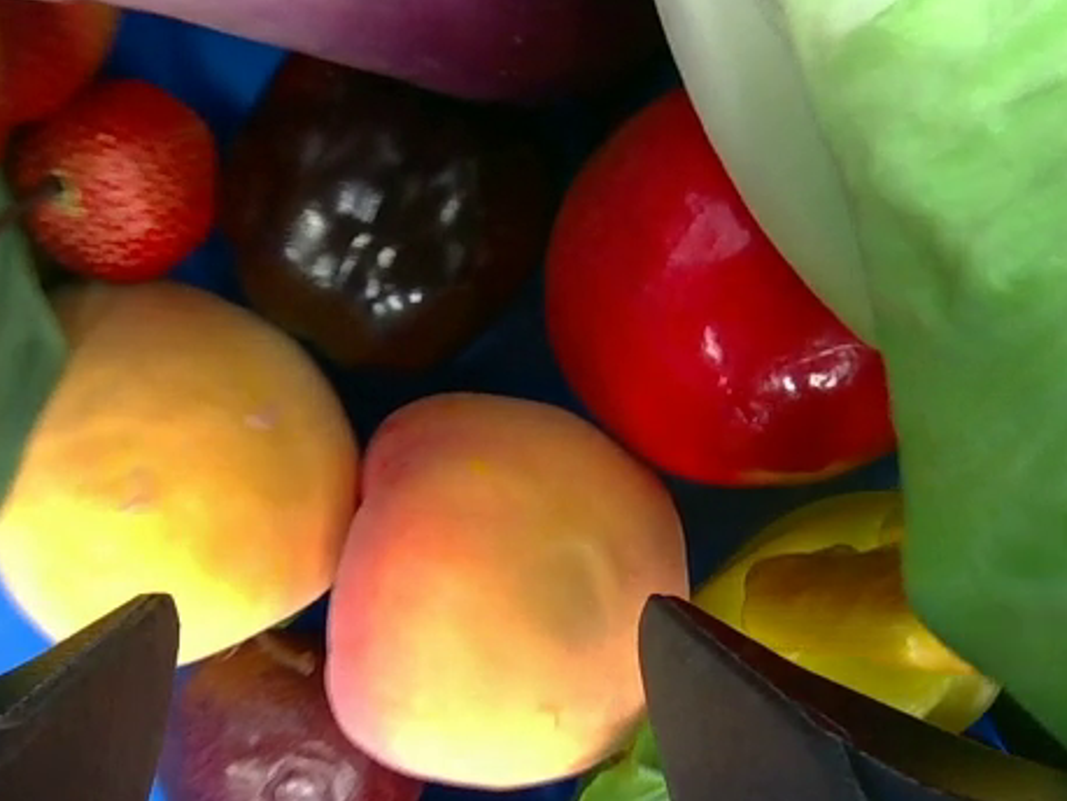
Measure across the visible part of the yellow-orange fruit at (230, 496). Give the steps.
Real size ≈ 5.9 cm
Edge pixels: (32, 435), (346, 532)
Apparent size = √((346 - 32)² + (532 - 435)²) = 329 px
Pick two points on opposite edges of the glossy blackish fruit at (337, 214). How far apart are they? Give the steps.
Real size ≈ 6.1 cm
Edge pixels: (222, 185), (535, 266)
Apparent size = √((535 - 222)² + (266 - 185)²) = 323 px
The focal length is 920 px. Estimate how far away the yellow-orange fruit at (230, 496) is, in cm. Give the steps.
Distance from the camera = focal length × real size / apparent size = 920 × 5.9 / 329 = 16.5 cm
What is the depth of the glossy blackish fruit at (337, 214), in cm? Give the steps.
Distance from the camera = focal length × real size / apparent size = 920 × 6.1 / 323 = 17.4 cm
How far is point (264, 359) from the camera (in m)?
0.171
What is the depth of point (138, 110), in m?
0.158
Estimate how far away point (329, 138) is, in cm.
16.0
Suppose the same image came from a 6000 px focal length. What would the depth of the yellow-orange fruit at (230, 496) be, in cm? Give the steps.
Distance from the camera = focal length × real size / apparent size = 6000 × 5.9 / 329 = 107.6 cm
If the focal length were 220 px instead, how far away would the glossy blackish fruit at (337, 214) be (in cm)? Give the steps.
Distance from the camera = focal length × real size / apparent size = 220 × 6.1 / 323 = 4.2 cm
